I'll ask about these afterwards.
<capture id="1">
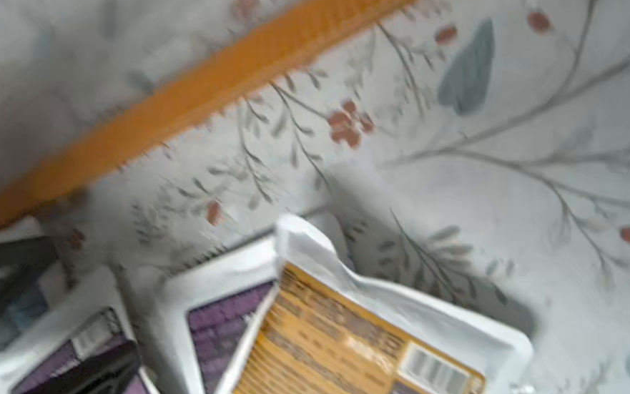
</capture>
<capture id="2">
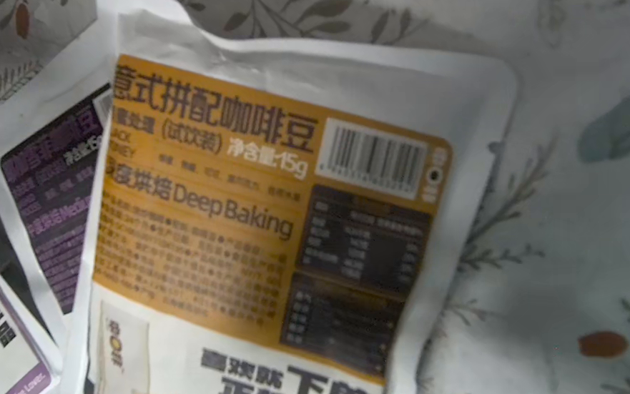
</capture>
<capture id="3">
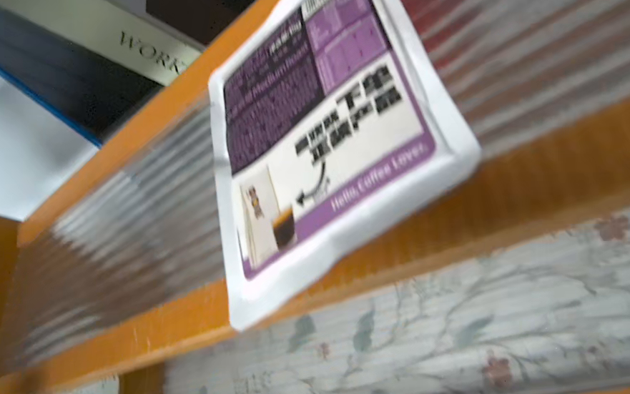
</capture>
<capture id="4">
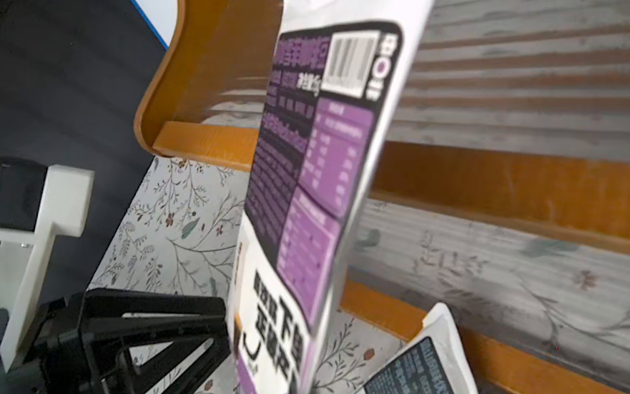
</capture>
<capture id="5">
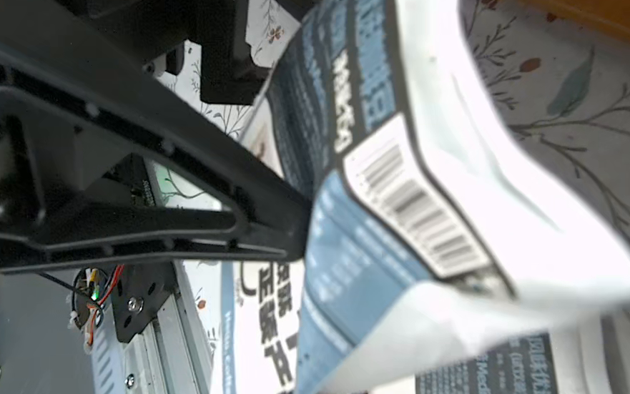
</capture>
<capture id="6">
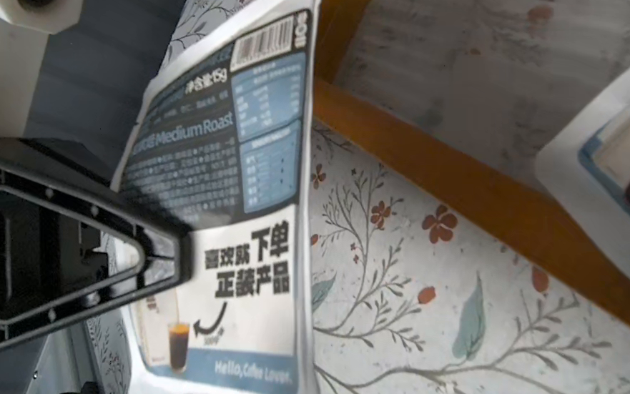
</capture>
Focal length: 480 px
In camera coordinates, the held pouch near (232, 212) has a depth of 13.1 cm.
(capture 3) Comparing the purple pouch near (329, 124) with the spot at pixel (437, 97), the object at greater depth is the purple pouch near (329, 124).
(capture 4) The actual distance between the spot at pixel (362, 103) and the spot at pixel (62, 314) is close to 22.4 cm.
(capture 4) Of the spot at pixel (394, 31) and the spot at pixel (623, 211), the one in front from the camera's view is the spot at pixel (394, 31).
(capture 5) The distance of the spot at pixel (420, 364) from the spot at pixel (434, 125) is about 3.6 cm.
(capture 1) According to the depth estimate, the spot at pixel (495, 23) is 17.2 cm from the camera.
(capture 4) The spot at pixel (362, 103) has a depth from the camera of 8.4 cm.
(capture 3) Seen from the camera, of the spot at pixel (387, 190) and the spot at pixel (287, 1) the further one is the spot at pixel (287, 1).
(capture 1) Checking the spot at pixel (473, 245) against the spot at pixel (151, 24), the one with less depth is the spot at pixel (473, 245).
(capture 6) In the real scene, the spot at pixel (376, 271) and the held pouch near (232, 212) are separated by 12.1 cm, point to point.
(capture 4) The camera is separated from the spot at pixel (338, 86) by 9.3 cm.
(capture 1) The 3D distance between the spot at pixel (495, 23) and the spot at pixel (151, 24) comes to 17.1 cm.
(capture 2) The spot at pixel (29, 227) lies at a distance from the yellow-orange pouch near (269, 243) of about 11.0 cm.
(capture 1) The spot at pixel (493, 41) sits 17.3 cm from the camera.
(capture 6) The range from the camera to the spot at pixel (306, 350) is 10.5 cm.
